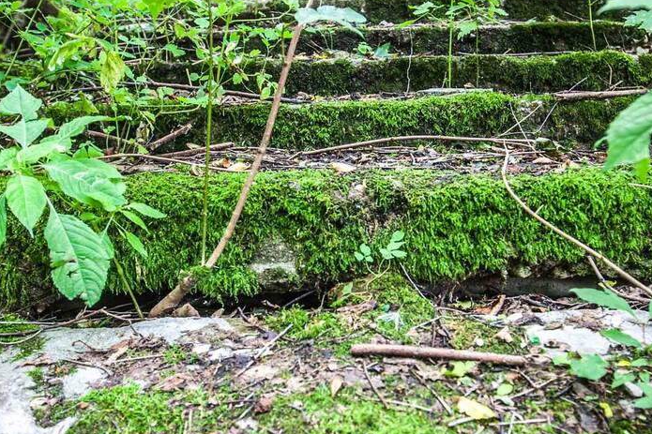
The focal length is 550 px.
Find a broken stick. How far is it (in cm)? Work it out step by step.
Position in the image: (436, 353)
Edges: (351, 347), (530, 362)
Size in pixels = √((530 - 351)² + (362 - 347)²) = 180 px
Actual size ≈ 25.1 cm
Depth = focal length × actual size / size in pixels = 550 × 25.1 / 180 = 76.7 cm
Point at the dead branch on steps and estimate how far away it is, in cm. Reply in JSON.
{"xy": [246, 186], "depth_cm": 90.8}
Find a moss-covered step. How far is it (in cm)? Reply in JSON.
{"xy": [530, 116], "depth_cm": 137.0}
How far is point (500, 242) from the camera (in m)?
0.983
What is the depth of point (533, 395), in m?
0.711
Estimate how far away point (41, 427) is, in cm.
66.1
